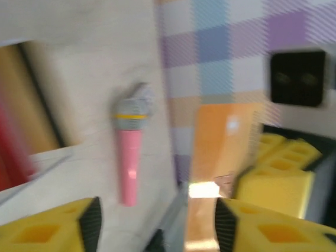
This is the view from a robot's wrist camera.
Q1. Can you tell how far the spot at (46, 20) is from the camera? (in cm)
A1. 25.9 centimeters

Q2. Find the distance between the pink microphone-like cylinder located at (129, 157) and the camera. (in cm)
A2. 38.2 centimeters

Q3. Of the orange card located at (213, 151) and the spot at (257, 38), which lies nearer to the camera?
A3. the orange card located at (213, 151)

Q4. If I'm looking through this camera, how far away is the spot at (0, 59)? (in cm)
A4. 15.5 centimeters

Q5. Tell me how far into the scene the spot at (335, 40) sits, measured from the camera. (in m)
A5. 0.541 meters

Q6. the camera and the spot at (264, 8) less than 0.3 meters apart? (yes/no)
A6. no

